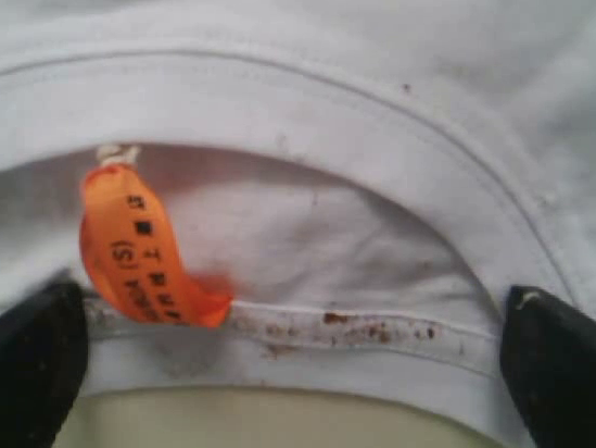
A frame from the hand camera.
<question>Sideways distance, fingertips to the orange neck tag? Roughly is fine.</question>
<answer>Left by 0.03 m.</answer>
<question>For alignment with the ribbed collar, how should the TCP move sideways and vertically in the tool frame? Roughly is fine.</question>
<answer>Right by 0.00 m, then up by 0.05 m.</answer>
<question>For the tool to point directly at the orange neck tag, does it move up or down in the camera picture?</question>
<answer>Up.</answer>
